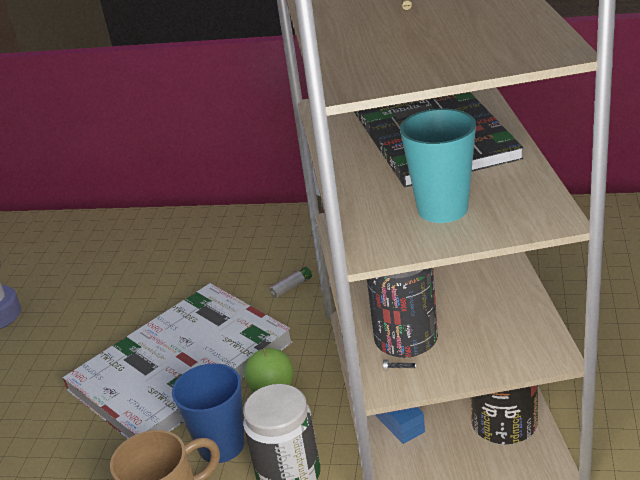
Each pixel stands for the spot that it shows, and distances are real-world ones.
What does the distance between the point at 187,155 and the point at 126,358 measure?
500 mm

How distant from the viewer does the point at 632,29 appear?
4.553ft

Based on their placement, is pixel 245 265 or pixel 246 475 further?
pixel 245 265

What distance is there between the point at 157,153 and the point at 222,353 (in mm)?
538

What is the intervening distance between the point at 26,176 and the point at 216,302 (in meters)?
0.589

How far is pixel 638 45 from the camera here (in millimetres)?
1400

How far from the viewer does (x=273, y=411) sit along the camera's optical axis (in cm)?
98.8

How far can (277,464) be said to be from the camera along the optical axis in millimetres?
994

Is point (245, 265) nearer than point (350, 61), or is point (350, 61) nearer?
point (350, 61)

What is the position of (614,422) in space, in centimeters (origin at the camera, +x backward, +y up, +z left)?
(-106.1, -20.6, -33.2)

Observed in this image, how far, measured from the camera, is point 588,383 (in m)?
0.900

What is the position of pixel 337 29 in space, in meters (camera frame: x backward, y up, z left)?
(-0.844, 0.189, -0.016)

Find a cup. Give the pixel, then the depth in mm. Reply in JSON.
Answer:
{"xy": [217, 420], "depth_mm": 1036}

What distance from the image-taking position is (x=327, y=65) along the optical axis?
780 millimetres

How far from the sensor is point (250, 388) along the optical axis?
1.153m

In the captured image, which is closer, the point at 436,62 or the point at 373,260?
the point at 436,62

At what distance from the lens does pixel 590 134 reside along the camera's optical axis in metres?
1.493

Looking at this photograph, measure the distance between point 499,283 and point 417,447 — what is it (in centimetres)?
20.7
